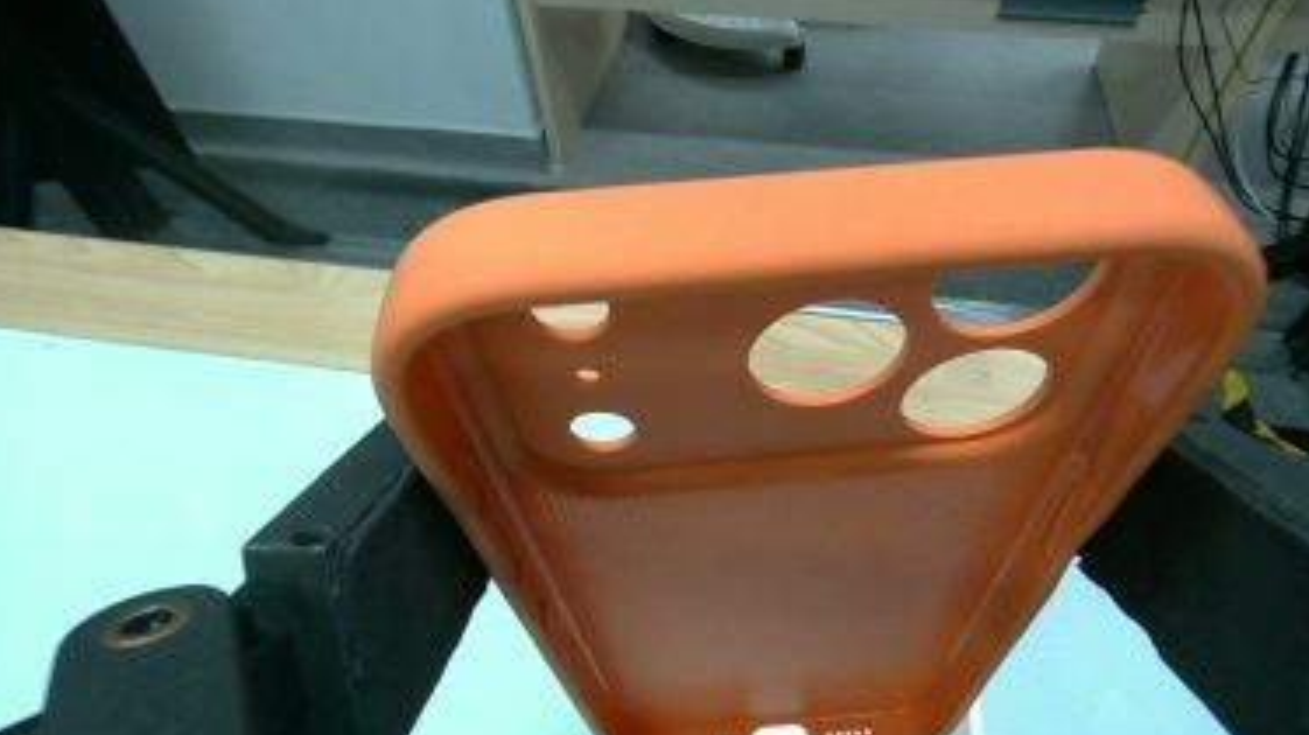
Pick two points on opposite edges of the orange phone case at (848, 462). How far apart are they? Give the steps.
Physical size: about 6.8 cm
Edges: (441, 496), (1167, 437)
Size in the image = sqrt((1167 - 441)^2 + (496 - 437)^2) = 728 px
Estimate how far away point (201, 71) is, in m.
1.493
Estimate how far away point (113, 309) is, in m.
0.450
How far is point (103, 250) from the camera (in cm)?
49.3
